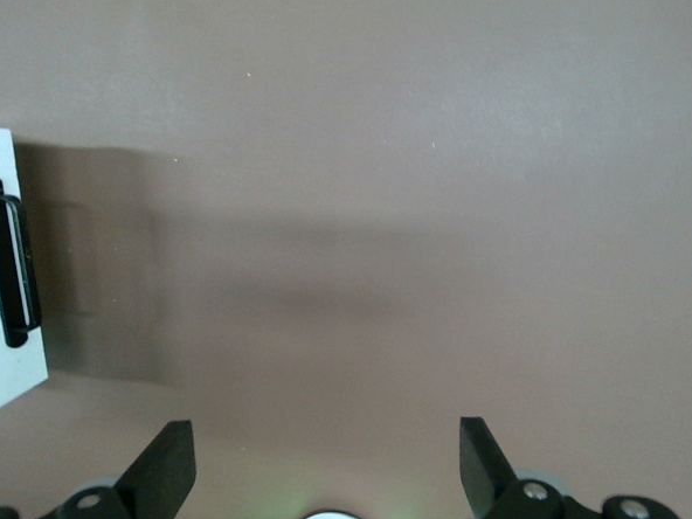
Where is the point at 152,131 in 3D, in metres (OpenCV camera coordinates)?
(-0.265, -0.176, 0.624)

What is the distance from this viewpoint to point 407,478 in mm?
656

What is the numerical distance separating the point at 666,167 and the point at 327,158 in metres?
0.404

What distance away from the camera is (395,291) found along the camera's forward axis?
1.982 feet

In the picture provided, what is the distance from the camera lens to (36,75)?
64.0 centimetres

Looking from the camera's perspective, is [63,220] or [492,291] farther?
[63,220]

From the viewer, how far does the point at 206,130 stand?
0.610 meters

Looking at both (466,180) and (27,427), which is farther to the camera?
(27,427)

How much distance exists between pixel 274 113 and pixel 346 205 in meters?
0.151

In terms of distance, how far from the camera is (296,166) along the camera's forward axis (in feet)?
1.956

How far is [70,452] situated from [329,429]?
1.510 ft

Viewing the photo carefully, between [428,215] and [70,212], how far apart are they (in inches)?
20.55

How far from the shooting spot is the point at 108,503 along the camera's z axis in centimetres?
10.3

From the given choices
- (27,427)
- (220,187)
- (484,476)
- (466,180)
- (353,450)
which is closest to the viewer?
(484,476)

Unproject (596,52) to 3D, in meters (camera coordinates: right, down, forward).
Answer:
(0.285, -0.236, 0.503)

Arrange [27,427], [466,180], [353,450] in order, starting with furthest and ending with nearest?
[27,427] → [353,450] → [466,180]

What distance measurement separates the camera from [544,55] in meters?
0.514

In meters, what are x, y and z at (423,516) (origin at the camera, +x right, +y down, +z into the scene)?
(0.115, 0.381, 0.663)

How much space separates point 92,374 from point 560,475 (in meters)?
0.719

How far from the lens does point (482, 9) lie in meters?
0.518

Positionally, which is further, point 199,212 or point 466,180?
point 199,212

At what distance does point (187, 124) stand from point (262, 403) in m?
0.413

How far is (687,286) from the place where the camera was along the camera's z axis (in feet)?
1.747
